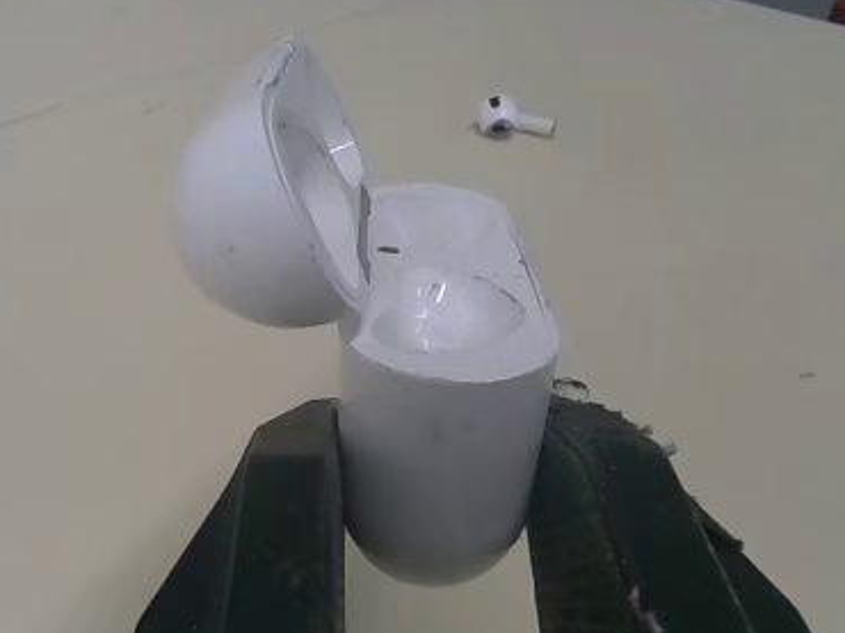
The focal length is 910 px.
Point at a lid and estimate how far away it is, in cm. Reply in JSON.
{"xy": [272, 177], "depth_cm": 7.8}
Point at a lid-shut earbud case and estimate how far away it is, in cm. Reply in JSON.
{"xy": [419, 268], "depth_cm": 8.8}
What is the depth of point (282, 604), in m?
0.065
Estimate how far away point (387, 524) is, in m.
0.086
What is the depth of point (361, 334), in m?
0.081
